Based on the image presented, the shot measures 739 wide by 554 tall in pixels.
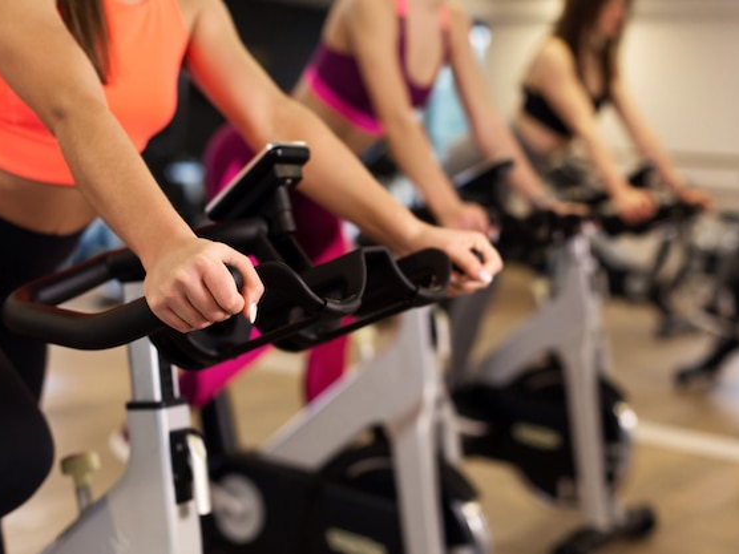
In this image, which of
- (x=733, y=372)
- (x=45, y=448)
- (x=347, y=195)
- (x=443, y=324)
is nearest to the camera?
(x=45, y=448)

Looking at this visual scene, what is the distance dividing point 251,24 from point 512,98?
259cm

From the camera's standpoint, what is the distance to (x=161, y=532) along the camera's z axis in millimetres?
1103

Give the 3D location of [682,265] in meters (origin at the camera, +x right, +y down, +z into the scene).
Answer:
(1.87, -0.07, 5.78)

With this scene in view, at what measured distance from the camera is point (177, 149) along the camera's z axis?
7616mm

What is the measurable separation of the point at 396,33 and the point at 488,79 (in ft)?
24.8

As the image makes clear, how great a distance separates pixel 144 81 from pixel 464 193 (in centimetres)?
120

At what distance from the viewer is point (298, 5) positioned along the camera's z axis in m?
9.57

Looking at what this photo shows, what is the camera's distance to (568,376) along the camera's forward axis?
2625 mm

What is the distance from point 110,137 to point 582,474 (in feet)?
6.40

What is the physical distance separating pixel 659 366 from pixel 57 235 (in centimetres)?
398

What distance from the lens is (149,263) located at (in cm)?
91

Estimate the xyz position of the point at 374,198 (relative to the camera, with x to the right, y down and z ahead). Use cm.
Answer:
(1, -11, 136)

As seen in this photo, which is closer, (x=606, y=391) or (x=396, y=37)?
(x=396, y=37)

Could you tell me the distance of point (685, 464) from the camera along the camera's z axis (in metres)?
3.36

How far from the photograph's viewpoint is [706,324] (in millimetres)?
4310

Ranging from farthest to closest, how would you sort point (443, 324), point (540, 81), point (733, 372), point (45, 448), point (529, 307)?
1. point (529, 307)
2. point (733, 372)
3. point (540, 81)
4. point (443, 324)
5. point (45, 448)

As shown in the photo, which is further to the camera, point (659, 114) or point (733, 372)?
point (659, 114)

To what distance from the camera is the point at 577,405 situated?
2.58m

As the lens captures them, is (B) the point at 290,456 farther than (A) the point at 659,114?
No

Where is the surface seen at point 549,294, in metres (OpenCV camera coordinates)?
(0.52, 0.05, 2.80)

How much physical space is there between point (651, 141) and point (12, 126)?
8.76 ft

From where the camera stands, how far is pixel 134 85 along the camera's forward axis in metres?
1.22
